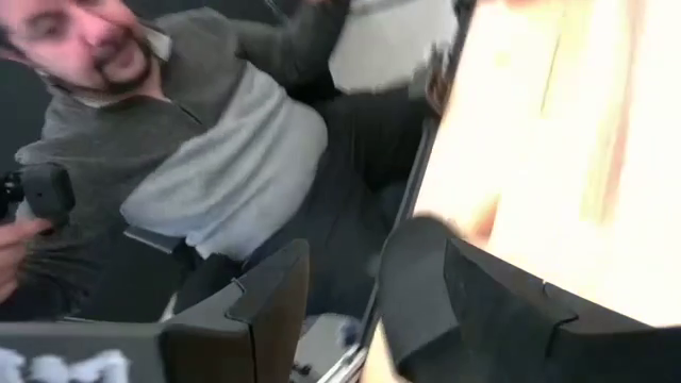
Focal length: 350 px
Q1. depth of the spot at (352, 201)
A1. Around 723 mm.

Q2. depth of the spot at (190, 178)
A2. Around 643 mm.

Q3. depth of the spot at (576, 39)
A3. Around 357 mm.

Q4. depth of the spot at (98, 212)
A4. Around 604 mm.

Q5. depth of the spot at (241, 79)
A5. Around 704 mm.

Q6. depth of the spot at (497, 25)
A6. Around 433 mm.

